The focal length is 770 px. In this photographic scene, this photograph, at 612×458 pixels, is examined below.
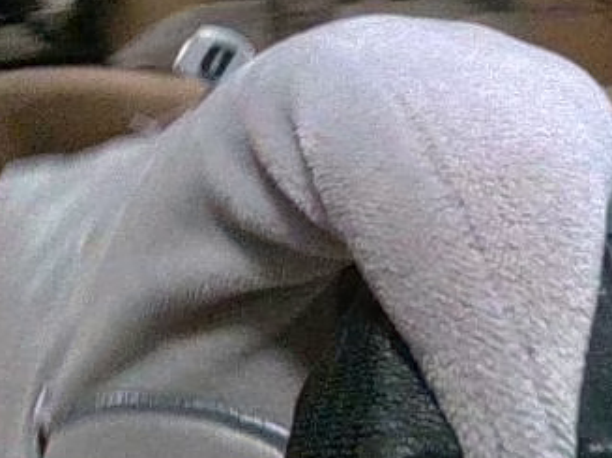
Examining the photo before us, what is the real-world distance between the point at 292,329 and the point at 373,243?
35 millimetres

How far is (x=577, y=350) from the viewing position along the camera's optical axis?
59mm

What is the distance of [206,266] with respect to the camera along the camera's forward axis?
0.100 m

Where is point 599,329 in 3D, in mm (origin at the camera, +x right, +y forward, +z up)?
(25, 63, -9)

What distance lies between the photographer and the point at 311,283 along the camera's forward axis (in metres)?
0.094

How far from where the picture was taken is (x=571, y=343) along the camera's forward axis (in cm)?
5.9

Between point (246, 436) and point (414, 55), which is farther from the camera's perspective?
point (246, 436)

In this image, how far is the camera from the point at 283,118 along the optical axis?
3.29 inches

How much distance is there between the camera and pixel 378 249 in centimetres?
6.7

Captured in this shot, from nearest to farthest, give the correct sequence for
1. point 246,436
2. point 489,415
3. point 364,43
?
1. point 489,415
2. point 364,43
3. point 246,436

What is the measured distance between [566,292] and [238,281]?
0.047 m

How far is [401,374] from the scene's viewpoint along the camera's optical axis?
0.063m

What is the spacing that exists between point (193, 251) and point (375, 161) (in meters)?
0.039

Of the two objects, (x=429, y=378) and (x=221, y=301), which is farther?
(x=221, y=301)

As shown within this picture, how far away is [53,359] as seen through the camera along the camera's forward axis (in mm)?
129

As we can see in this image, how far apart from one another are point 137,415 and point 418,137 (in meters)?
0.066

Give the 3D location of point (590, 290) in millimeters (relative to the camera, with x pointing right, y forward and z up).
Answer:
(24, 62, -5)

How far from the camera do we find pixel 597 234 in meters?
0.064

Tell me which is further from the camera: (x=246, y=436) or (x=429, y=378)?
(x=246, y=436)

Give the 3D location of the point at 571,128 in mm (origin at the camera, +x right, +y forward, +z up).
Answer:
(25, 69, 9)

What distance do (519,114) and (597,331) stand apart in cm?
2.1

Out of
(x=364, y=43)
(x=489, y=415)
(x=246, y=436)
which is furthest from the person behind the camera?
(x=246, y=436)
